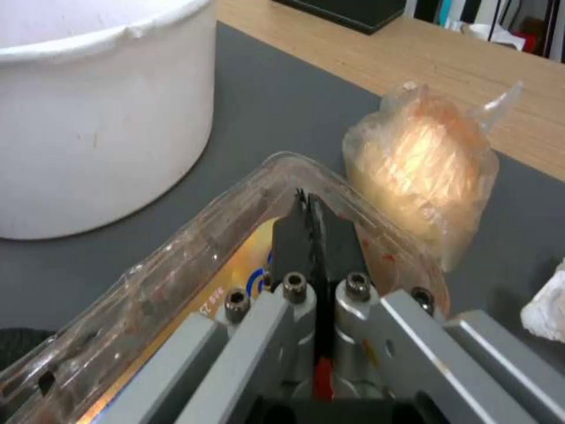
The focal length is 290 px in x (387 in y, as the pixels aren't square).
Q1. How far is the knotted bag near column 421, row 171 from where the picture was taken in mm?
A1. 157 millimetres

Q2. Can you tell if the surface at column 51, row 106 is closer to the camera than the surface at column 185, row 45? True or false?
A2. True

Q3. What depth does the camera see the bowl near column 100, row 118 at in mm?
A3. 138 millimetres

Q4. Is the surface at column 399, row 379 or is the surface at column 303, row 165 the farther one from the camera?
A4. The surface at column 303, row 165

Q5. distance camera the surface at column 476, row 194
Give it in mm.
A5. 154 millimetres

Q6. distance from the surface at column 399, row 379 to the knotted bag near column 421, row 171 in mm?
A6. 106 millimetres

